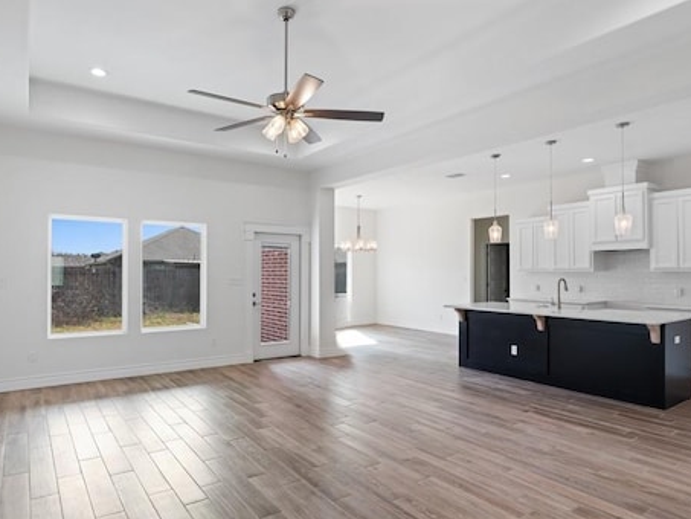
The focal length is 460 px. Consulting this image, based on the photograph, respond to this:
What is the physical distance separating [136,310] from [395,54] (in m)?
4.46

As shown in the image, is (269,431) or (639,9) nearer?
(639,9)

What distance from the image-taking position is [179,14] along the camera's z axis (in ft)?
11.3

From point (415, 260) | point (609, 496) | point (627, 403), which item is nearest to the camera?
point (609, 496)

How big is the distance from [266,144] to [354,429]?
4.12 m

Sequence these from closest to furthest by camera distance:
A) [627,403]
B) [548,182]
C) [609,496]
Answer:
1. [609,496]
2. [627,403]
3. [548,182]

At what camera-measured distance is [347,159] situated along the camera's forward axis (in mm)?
6782

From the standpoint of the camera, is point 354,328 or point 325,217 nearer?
point 325,217

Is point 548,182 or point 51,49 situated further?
point 548,182

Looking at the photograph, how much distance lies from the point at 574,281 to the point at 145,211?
23.0 ft

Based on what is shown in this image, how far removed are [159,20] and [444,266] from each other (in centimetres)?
805

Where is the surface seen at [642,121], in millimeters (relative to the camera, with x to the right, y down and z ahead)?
(3325, -1551, 5356)

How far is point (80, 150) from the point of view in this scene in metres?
5.55

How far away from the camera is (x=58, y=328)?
18.0 ft

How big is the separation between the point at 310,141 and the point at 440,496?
9.95 feet

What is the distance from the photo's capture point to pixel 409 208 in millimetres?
11306

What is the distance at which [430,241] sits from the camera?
10732 millimetres

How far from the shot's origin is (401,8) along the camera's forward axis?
3.47m

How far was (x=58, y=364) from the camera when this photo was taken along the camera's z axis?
5.37 meters

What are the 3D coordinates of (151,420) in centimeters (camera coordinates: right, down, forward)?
(-183, 152, 421)

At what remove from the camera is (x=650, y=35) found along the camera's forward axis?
3.23 m

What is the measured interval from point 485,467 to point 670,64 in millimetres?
3280

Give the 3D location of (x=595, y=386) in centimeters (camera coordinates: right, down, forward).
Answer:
(280, 143, 532)
